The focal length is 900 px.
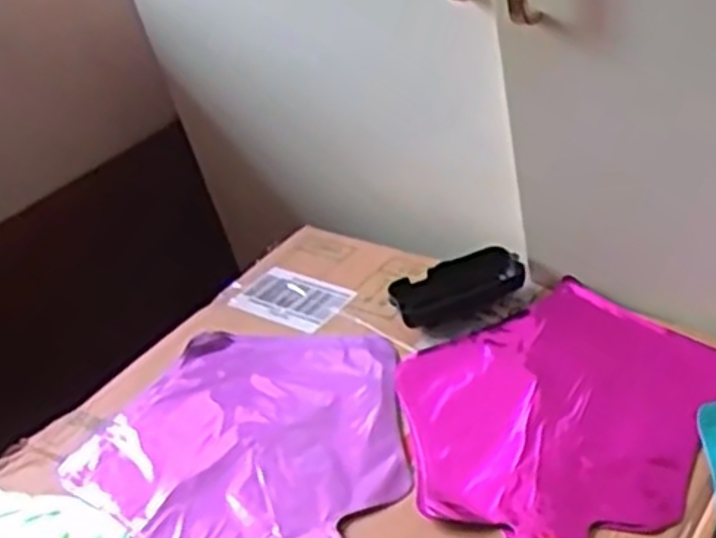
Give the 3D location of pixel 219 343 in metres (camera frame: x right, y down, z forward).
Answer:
(-0.111, 0.063, 0.776)

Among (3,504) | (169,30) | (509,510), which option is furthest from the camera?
(169,30)

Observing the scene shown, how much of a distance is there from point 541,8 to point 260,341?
0.349m

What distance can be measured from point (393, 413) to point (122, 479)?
193 millimetres

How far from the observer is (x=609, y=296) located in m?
0.728

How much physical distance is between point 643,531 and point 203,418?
0.335 metres

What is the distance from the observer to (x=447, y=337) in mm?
728

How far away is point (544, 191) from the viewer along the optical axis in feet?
2.343

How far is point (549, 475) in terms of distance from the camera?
1.884ft

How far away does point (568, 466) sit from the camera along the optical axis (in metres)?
0.578

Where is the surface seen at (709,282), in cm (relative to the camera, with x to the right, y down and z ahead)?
(30.1, 1.0, 74.0)

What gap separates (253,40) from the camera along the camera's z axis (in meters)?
1.216

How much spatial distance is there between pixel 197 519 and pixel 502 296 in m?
0.298

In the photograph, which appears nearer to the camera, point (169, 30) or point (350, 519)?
point (350, 519)

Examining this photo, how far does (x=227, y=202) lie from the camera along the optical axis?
1.237m

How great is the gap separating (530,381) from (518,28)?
0.825 ft

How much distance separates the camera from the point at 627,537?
0.525 metres

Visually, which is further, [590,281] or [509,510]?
[590,281]

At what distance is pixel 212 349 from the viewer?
0.772 meters

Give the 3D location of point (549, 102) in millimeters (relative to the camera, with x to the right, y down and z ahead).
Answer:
(143, -124, 672)

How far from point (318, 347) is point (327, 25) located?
0.652 m

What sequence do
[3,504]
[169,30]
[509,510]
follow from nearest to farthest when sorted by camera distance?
[509,510]
[3,504]
[169,30]
